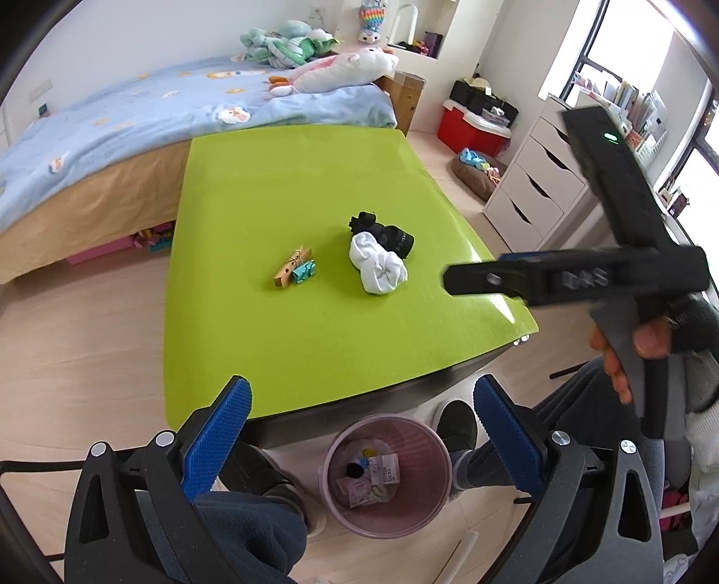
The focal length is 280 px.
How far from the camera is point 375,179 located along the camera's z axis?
17.57 inches

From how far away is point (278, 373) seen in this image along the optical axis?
0.785 feet

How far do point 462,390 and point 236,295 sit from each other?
62.2cm

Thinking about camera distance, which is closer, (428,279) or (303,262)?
(303,262)

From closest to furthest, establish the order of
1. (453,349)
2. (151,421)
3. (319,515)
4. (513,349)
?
(453,349)
(319,515)
(151,421)
(513,349)

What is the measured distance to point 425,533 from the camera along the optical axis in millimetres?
460

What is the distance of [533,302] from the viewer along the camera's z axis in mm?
106

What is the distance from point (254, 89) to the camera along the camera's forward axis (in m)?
0.630

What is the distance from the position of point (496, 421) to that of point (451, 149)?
190.7 cm

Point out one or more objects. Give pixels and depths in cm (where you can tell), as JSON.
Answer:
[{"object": "window", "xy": [703, 178]}, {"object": "bin", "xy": [387, 476], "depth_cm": 49.1}, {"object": "counter", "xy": [288, 342], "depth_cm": 25.8}]

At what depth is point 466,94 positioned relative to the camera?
128.4cm

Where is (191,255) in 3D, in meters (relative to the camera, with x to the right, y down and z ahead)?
(-0.209, -0.060, 0.288)

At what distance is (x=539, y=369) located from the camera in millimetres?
775

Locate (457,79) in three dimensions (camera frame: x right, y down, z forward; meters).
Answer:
(0.629, -1.492, 1.301)

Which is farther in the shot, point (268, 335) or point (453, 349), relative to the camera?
point (453, 349)

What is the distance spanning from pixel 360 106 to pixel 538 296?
0.676 metres

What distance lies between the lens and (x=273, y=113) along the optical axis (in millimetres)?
495

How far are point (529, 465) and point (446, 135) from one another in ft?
6.457
